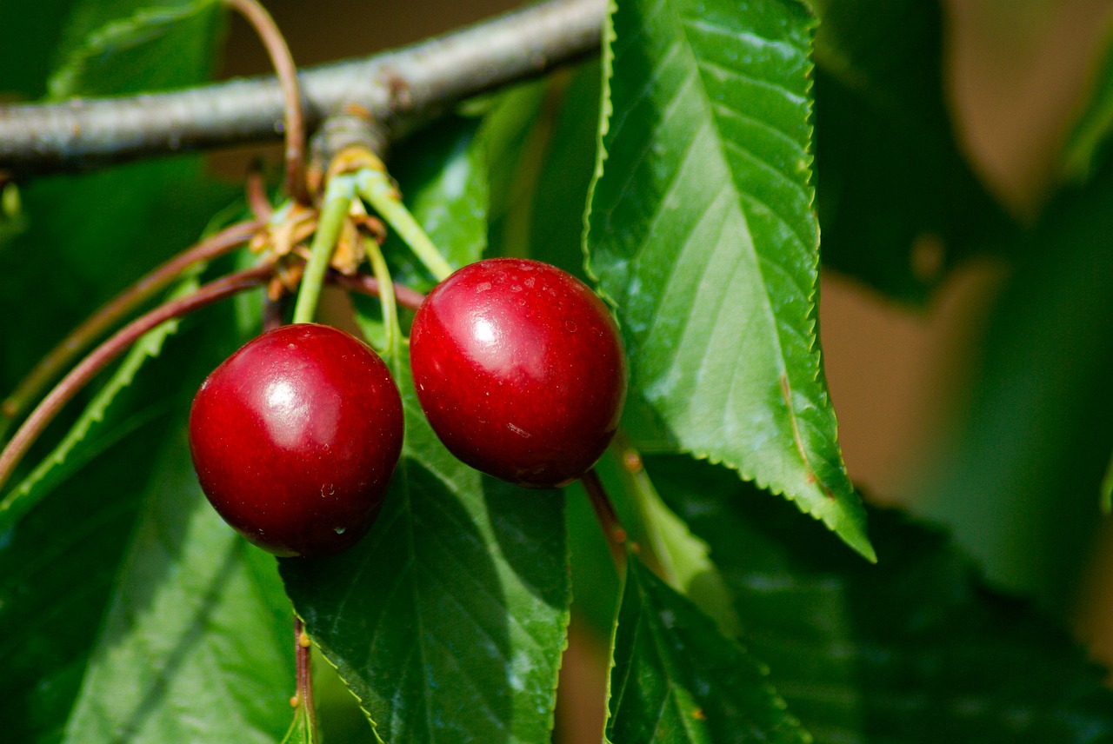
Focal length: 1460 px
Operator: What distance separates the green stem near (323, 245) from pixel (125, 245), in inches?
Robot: 3 in.
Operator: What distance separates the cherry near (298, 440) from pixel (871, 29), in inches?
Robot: 5 in.
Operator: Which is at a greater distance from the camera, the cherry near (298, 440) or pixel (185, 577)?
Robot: Pixel (185, 577).
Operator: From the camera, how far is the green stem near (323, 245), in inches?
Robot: 6 in.
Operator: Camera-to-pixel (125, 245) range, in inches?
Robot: 9 in.
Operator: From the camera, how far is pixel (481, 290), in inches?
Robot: 5 in.
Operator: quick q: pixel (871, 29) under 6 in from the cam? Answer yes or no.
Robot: No.
